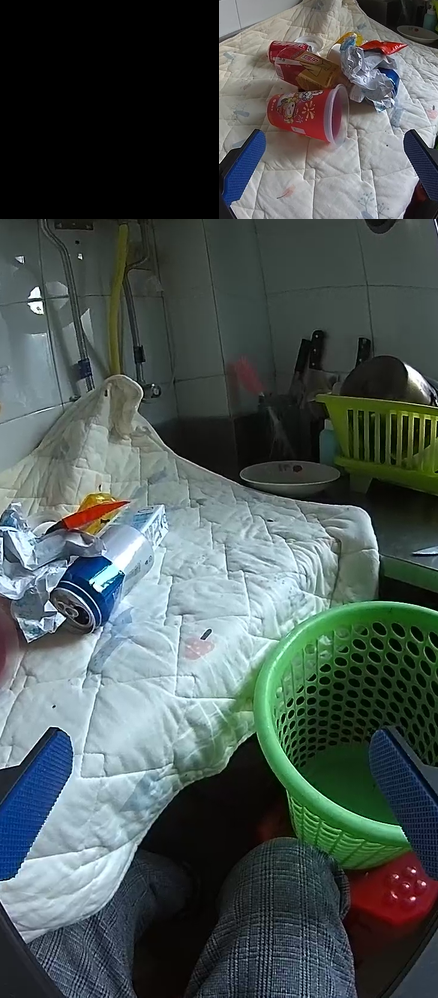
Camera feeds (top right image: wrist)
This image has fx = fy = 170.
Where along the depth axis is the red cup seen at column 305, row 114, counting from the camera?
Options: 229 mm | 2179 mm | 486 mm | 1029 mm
229 mm
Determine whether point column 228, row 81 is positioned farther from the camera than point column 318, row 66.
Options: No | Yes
Yes
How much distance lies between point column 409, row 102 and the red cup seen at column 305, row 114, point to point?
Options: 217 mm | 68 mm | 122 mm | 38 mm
217 mm
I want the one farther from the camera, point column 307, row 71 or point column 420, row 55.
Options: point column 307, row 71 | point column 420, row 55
point column 420, row 55
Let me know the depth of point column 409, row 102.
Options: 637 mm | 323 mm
323 mm
